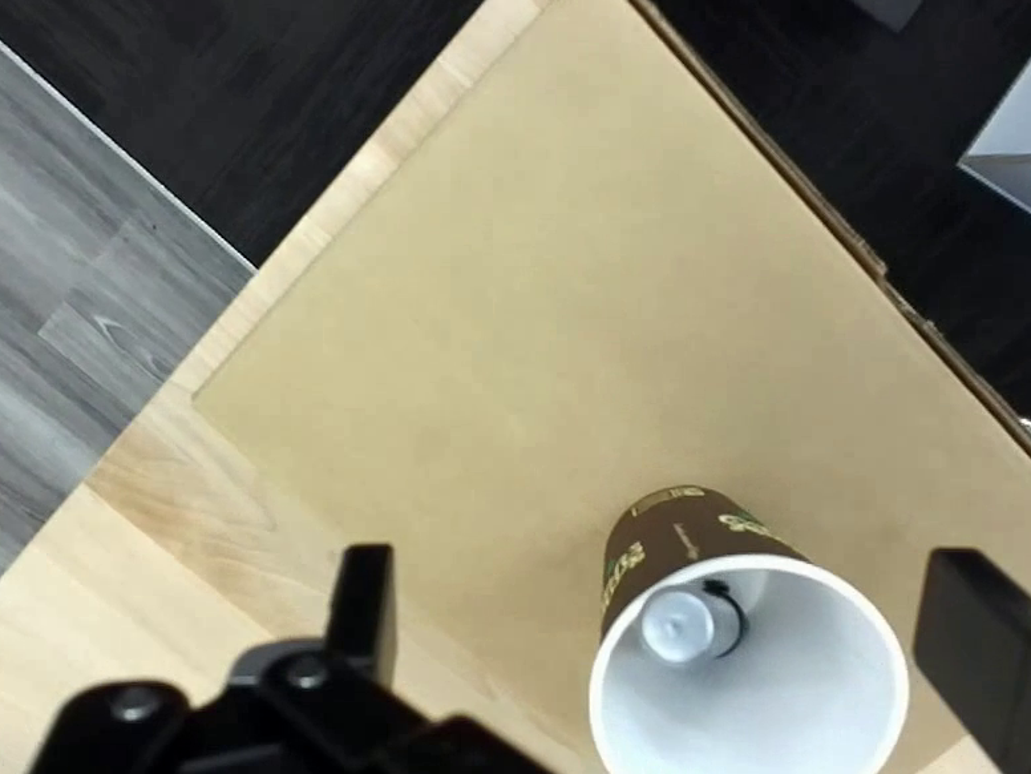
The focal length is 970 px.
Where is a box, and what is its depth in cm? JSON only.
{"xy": [598, 323], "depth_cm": 35.2}
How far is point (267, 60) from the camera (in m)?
1.206
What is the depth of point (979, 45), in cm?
119.3
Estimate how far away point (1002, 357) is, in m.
1.314
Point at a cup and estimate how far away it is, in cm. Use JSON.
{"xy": [752, 669], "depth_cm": 33.1}
